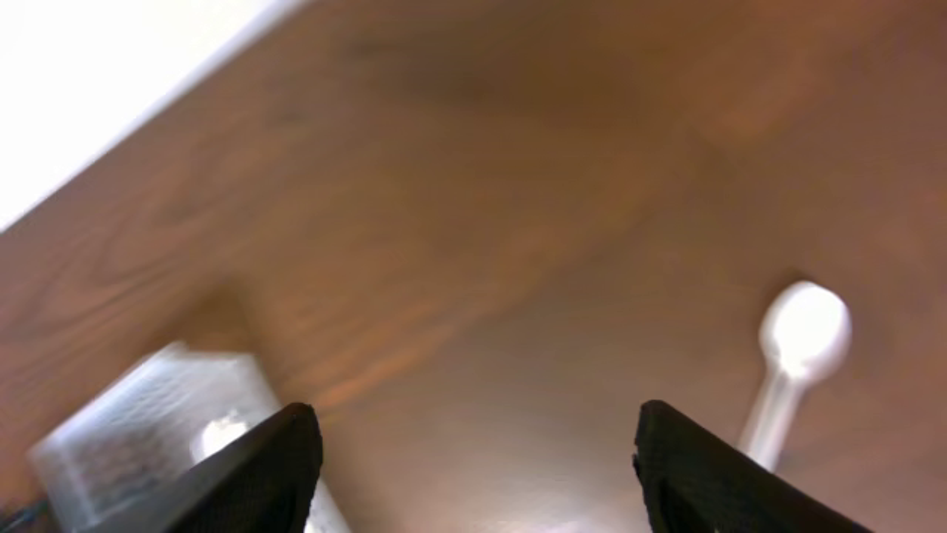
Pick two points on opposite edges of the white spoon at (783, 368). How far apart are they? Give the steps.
Physical span ≈ 11.7 cm
Edges: (744, 430), (832, 293)
Apparent span = √((832 - 744)² + (430 - 293)²) = 163 px
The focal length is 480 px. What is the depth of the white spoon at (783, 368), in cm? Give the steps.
Distance = focal length × physical span / apparent span = 480 × 11.7 / 163 = 34.5 cm
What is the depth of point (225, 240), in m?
0.440
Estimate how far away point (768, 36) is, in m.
0.372
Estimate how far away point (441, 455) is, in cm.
38.3
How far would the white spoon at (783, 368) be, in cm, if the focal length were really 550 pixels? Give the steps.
Distance = focal length × physical span / apparent span = 550 × 11.7 / 163 = 39.5 cm
